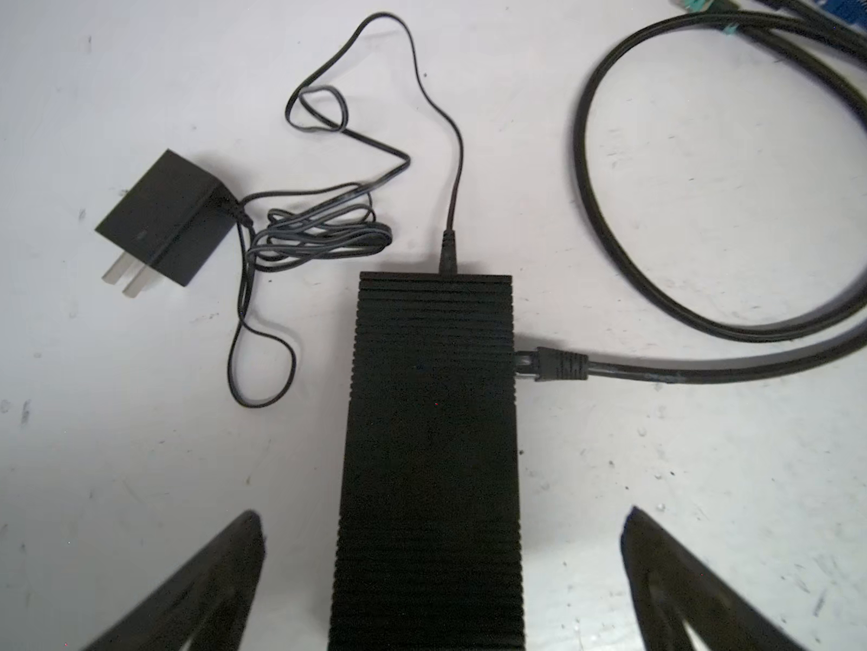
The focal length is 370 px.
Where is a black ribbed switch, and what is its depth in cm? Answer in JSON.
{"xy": [429, 451], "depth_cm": 13.7}
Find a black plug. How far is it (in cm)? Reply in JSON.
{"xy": [554, 364], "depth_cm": 15.5}
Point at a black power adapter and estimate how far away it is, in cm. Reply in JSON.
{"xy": [164, 218], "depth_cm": 16.4}
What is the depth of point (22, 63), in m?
0.223
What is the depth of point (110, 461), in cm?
15.9
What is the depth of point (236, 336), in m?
0.174
